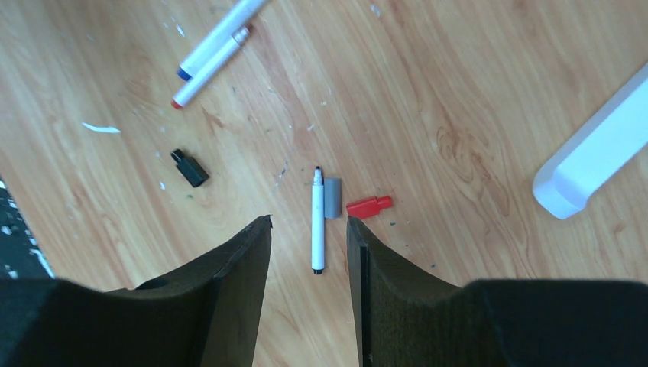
Assuming the fingertips can cover 30 cm in a straight line, is the grey pen cap at column 332, row 181 too far for them to reach? Answer yes or no. No
Is the Euclidean distance from the gripper fingertips to the red cap at column 365, row 208 at most 16 cm? Answer yes or no. Yes
